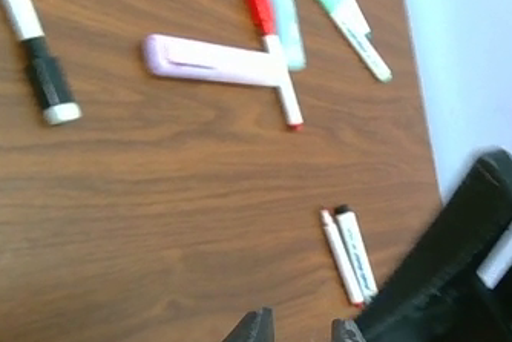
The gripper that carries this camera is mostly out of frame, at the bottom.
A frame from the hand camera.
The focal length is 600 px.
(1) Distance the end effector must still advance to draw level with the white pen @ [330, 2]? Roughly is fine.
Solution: About 42 cm, forward only.
